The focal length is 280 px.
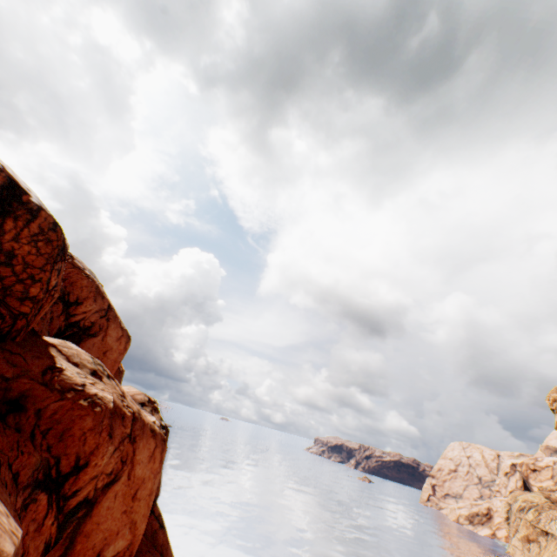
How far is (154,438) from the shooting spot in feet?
67.2

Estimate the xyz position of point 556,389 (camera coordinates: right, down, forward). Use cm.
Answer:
(4374, 1746, 4381)

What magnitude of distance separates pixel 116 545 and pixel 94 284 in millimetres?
18991

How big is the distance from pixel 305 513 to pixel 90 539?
2473 inches

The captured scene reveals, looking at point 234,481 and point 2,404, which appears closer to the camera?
point 2,404

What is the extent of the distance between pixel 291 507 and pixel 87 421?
69881mm

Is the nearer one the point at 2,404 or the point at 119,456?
the point at 2,404

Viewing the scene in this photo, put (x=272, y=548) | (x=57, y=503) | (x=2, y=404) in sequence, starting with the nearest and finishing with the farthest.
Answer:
(x=2, y=404), (x=57, y=503), (x=272, y=548)

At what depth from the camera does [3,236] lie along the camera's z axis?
36.7 feet

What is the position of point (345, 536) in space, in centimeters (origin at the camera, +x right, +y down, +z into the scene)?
(1312, 5021, 5419)

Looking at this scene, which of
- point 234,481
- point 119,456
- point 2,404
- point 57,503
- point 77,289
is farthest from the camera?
point 234,481

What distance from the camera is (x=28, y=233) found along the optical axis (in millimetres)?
12109

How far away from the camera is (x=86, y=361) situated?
1659 centimetres

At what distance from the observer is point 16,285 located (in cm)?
1180

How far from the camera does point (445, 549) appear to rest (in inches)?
2456

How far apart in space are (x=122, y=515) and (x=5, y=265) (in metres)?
15.6

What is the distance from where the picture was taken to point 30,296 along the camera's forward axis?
40.4 feet

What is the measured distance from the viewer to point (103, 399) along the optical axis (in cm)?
1353

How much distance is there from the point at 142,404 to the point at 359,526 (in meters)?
61.4

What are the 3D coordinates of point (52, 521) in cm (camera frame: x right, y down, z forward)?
(-869, 936, 1071)

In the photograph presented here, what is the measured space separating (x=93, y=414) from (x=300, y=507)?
7255cm

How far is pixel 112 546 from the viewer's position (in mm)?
15859

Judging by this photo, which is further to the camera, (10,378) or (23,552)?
(10,378)
